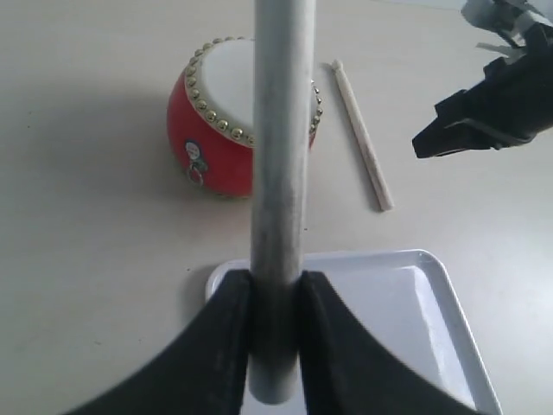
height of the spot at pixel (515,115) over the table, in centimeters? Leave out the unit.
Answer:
18.5
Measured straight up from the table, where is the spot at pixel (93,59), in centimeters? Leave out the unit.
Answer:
0.0
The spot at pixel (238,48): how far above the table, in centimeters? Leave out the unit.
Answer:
10.6
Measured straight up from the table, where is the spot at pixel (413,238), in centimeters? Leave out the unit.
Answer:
0.0
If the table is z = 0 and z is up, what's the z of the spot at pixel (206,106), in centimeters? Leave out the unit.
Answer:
10.1
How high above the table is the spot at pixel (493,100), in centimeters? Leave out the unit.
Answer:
18.0
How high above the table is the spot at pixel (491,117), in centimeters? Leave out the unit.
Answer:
17.1
